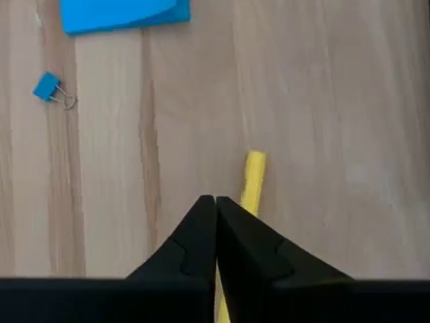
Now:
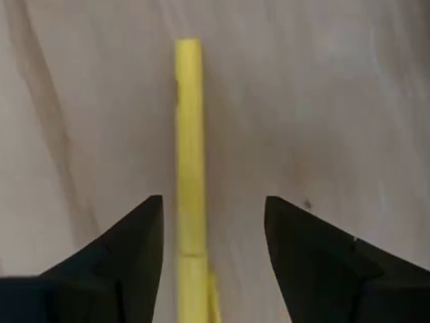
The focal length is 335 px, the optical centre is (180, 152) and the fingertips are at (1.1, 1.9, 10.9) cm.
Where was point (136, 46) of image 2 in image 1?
[222, 151]
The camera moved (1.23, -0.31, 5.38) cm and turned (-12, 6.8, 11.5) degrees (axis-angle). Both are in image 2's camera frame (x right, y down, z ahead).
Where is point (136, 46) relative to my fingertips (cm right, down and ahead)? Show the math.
Match in image 1: (222, 151)
Lens distortion: small
With the camera's turn undone = (222, 151) rotated by (12, -6.8, -11.5) degrees = (174, 76)
Shift in x = 174 − 136 = 38 px
Pixels from centre = 174 − 180 = -6 px
Depth = (focal length × move right − pixels from centre × move ahead) ÷ shift = (335 × 1.23 − (-6) × 5.38) ÷ 38 = (412.05 − (-32.28)) ÷ 38 = 444.33 ÷ 38 = 11.7 cm
Right of the camera = (x − centre x) × depth ÷ focal length = (136 − 180) × 11.7 ÷ 335 = -1.5 cm
Down from the camera = (y − centre y) × depth ÷ focal length = (46 − 152) × 11.7 ÷ 335 = -3.7 cm
From the fingertips = (right, down, depth) − fingertips = (-1.5, -3.7, 11.7) − (1.1, 1.9, 10.9) = (-2.6, -5.6, 0.8) cm
Between the fingers? no
